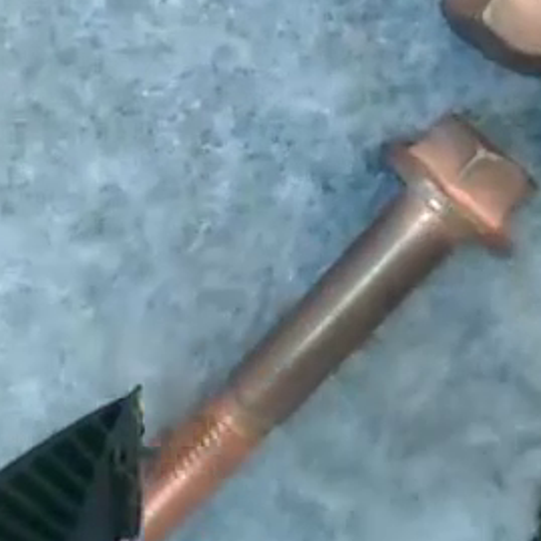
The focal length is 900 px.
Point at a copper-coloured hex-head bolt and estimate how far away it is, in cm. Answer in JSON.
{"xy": [463, 194], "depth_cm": 10.5}
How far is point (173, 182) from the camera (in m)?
0.115
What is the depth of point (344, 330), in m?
0.118
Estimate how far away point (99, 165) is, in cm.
11.3
